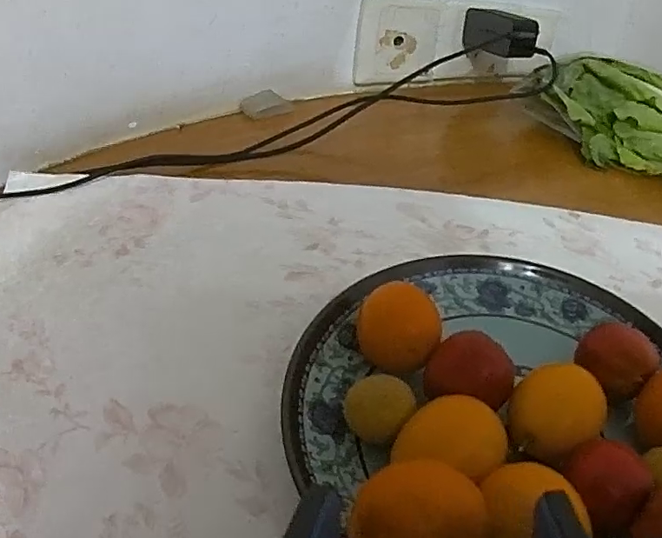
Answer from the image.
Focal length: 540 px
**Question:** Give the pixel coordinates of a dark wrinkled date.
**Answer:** No dark wrinkled date visible.

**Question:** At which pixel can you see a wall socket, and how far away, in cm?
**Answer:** [397, 61], 48.8 cm

